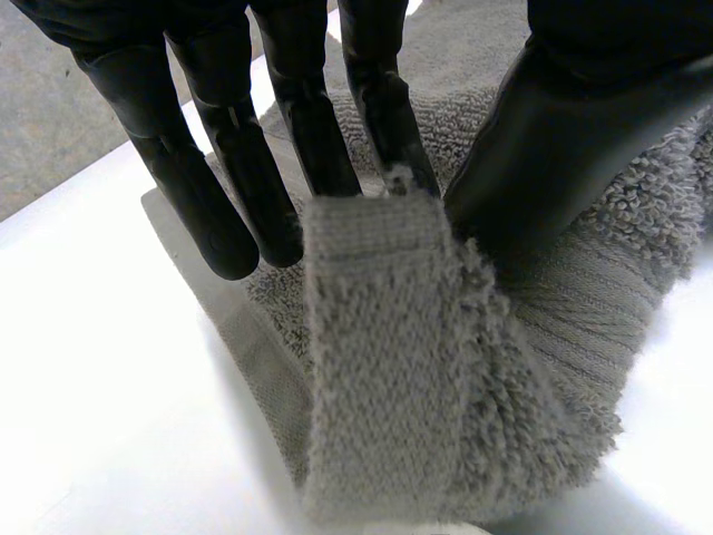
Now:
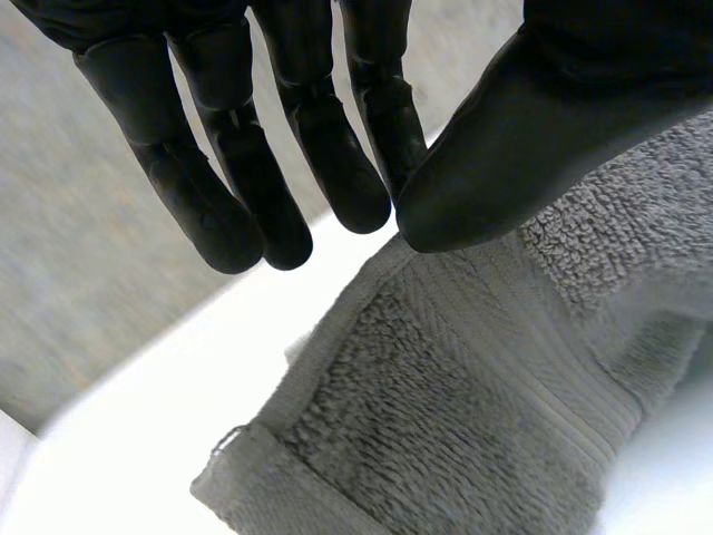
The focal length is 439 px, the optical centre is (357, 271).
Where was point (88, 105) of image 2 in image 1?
out of view
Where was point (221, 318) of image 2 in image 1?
[90, 185]
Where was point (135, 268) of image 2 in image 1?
out of view
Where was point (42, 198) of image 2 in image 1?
out of view
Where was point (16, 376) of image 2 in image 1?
out of view
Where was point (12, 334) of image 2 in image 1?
out of view
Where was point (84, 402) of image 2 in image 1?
out of view
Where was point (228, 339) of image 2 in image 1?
[95, 204]
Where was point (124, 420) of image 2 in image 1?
out of view
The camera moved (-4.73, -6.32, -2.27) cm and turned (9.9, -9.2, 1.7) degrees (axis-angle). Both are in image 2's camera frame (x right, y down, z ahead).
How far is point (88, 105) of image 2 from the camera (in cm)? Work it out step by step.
Same point in image 1: out of view, so can't triangulate
Depth by eye ≈ 55.7 cm
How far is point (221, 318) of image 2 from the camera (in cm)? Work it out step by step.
Same point in image 1: (90, 185)
Lens distortion: small
With the camera's turn undone = (90, 185) rotated by (-9.9, 9.2, -1.7) degrees = (181, 272)
Disparity in y = 272 − 318 = -46 px
Pixels from centre = 272 − 271 = 1 px
Depth = (focal length × move down − pixels from centre × move ahead) ÷ disparity = (439 × (-6.32) − 1 × (-2.27)) ÷ (-46) = (-2774.48 − (-2.27)) ÷ (-46) = -2772.21 ÷ (-46) = 60.3 cm
